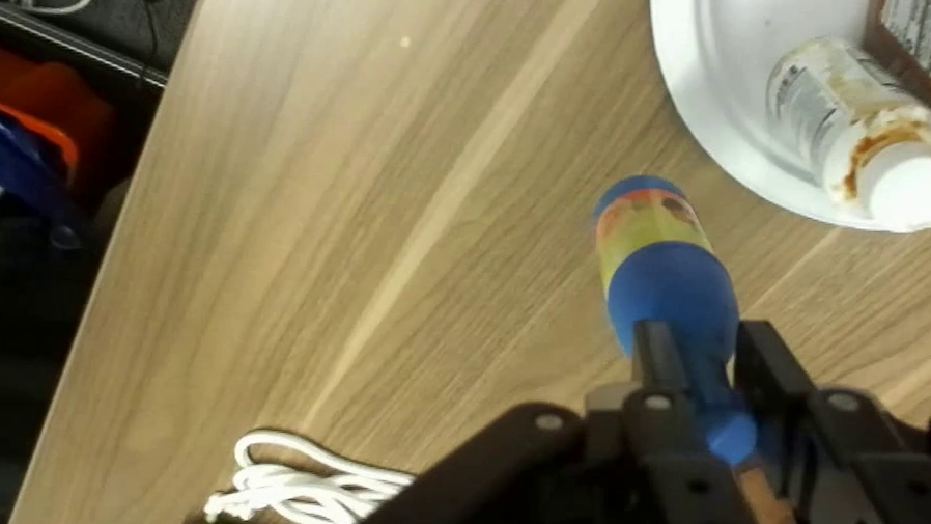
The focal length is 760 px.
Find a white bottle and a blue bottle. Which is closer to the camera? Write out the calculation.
White bottle: at (868, 136), depth ≈ 23.9 cm
Blue bottle: at (665, 274), depth ≈ 17.8 cm
Compare the depths: 17.8 < 23.9
Answer: blue bottle
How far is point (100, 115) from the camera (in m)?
1.290
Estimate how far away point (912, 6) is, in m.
0.251
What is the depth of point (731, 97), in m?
0.301
